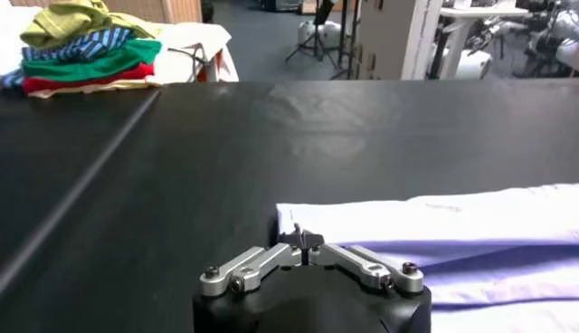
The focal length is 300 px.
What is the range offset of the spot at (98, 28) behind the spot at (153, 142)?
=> Roughly 16.6 cm farther from the camera.
